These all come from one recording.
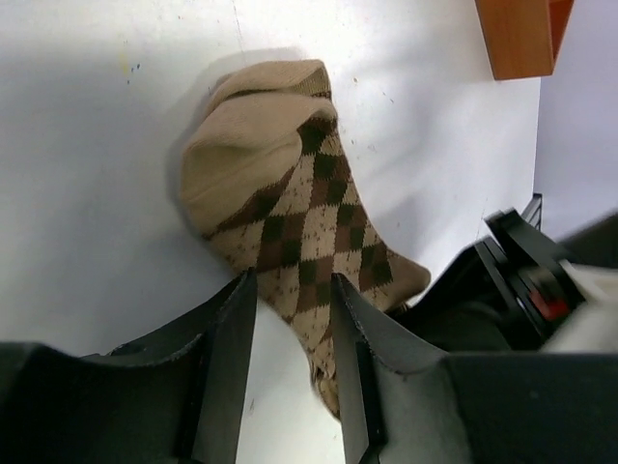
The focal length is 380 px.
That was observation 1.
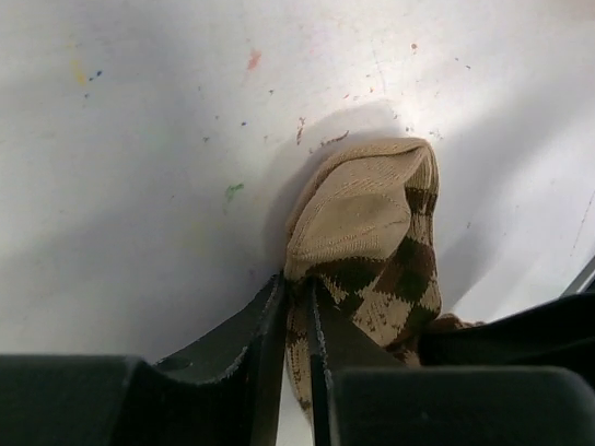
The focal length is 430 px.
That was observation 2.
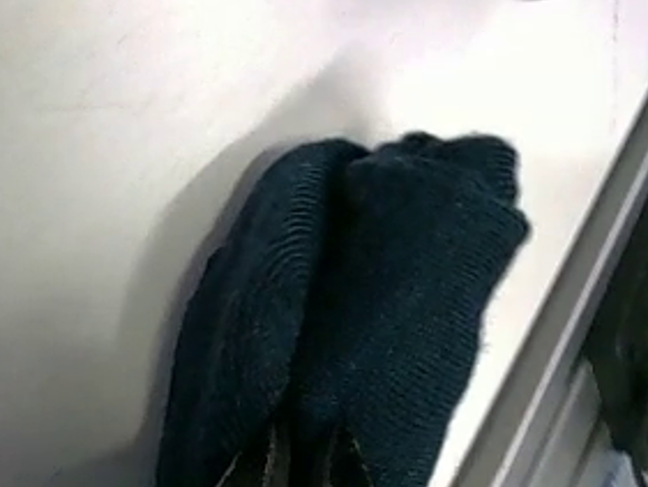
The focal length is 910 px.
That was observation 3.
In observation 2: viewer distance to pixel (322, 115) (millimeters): 147
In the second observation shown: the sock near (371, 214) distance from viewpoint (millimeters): 147
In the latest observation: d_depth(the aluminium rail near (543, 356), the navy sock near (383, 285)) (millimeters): 121
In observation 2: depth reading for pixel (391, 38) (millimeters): 158
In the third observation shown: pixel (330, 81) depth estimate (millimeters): 177
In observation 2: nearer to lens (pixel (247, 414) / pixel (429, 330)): pixel (247, 414)
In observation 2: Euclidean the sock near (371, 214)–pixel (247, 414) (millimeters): 86
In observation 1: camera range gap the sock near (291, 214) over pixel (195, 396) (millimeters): 93
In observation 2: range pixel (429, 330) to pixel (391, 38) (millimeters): 123
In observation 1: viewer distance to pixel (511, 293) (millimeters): 147
